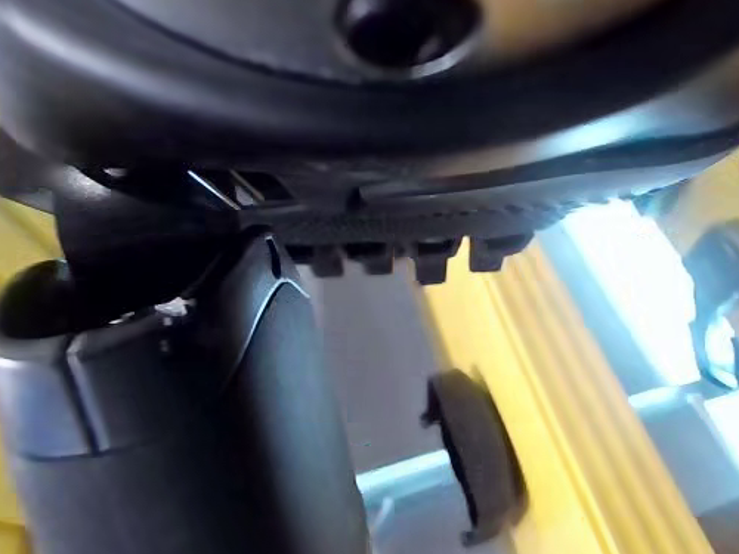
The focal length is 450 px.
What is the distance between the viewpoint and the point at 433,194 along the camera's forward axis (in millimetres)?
67

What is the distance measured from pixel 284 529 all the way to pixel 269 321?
1.17 inches

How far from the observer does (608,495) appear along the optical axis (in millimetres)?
230

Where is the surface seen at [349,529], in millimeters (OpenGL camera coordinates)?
(-4, -46, -78)

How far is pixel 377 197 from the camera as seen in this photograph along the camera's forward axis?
0.068 m

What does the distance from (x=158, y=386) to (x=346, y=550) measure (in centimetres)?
4.7

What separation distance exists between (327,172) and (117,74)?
0.082 feet

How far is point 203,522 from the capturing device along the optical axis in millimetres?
53

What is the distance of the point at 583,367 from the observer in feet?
0.869

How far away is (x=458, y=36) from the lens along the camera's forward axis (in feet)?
0.157

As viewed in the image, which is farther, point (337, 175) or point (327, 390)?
point (327, 390)

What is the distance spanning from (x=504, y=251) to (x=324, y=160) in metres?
0.055

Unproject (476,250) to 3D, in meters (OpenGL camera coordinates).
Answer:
(0.023, 0.006, -0.098)

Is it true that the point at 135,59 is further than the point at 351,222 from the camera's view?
No

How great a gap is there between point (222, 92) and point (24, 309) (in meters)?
0.039

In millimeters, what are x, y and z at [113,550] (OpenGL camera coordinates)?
(-31, -33, -51)

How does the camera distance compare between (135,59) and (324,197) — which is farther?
(324,197)

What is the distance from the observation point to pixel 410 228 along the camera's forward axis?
8.1 centimetres

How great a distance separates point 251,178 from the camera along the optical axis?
62 millimetres

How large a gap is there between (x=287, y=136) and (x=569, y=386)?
0.841 ft

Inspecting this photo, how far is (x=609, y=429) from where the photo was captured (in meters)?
0.247
